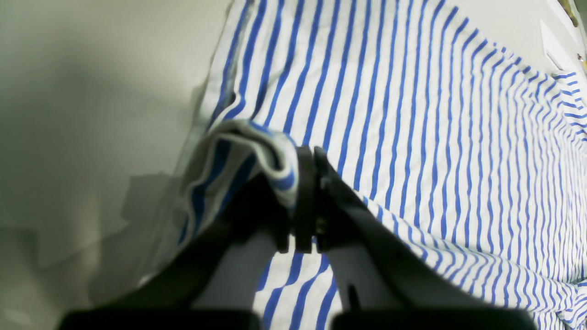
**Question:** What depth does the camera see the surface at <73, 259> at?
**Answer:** Roughly 0.130 m.

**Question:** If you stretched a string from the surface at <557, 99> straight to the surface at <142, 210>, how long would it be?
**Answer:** Roughly 0.559 m.

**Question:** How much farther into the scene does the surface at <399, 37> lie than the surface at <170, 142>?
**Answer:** Roughly 0.102 m.

